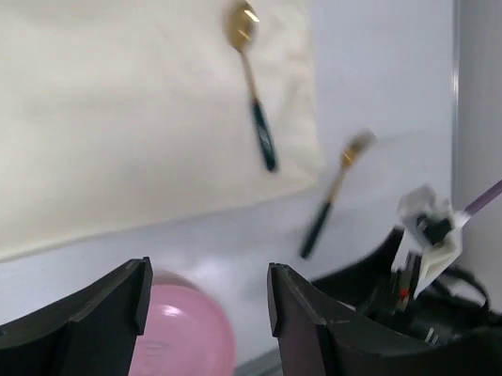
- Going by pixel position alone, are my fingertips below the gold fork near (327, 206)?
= yes
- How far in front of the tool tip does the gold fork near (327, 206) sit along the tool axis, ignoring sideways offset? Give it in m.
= 0.259
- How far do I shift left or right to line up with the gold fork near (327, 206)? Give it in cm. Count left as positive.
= -14.6
